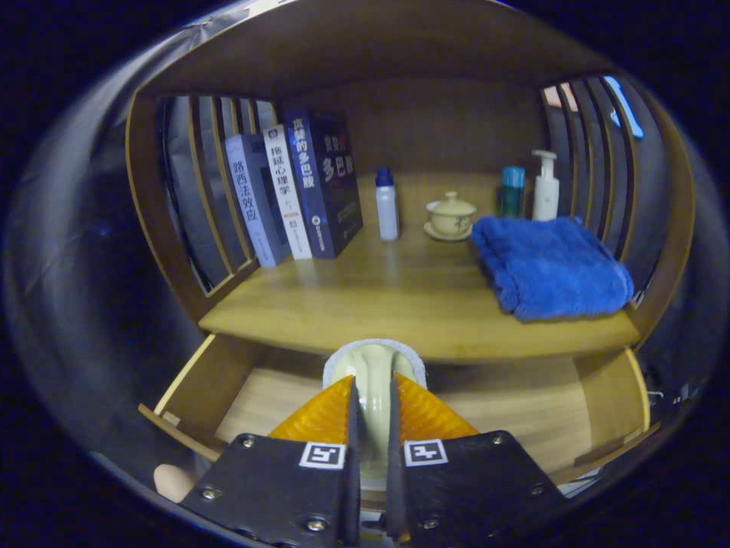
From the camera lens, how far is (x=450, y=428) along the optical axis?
76 millimetres

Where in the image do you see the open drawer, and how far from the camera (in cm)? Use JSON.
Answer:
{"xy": [543, 418], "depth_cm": 18.9}

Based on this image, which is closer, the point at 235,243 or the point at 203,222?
the point at 235,243

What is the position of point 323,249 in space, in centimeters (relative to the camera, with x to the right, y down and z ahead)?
(-6.4, -4.4, 37.7)

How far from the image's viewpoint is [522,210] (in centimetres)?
41.1

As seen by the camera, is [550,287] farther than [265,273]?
No

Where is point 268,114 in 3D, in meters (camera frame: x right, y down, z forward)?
(-0.201, -0.380, 0.382)

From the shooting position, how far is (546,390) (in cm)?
22.4

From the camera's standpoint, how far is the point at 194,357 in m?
0.230

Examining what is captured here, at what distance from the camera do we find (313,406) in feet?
0.324

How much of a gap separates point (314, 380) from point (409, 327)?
0.180 meters

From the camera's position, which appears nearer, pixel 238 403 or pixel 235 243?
pixel 238 403

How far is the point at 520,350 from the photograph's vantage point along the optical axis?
0.173 metres

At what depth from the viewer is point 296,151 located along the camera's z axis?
29.9cm

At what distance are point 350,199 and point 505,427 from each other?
1.528 feet

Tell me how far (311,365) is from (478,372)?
0.778 ft

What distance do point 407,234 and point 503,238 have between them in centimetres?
20.8

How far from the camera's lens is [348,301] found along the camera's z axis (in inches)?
10.85
